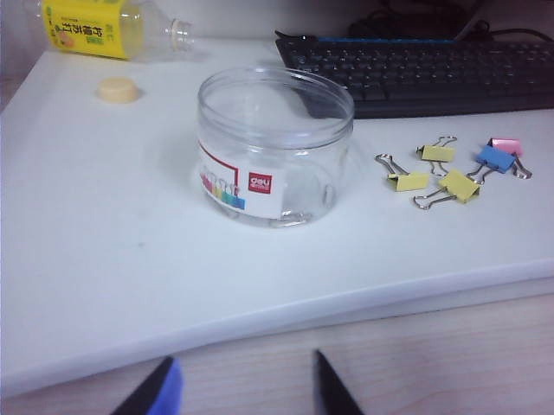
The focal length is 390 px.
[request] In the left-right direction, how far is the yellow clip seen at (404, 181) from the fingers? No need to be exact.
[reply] right 10 cm
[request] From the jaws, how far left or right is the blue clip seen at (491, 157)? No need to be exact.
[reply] right 18 cm
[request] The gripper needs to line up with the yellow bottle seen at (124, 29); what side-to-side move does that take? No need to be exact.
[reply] left 16 cm
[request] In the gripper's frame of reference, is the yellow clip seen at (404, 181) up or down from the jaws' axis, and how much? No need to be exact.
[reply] down 4 cm
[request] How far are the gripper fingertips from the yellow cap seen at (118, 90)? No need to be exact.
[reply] 33 cm
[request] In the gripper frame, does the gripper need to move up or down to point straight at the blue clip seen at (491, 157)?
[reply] down
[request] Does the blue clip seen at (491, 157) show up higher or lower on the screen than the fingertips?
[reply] higher
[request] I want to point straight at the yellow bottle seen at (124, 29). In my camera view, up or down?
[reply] up
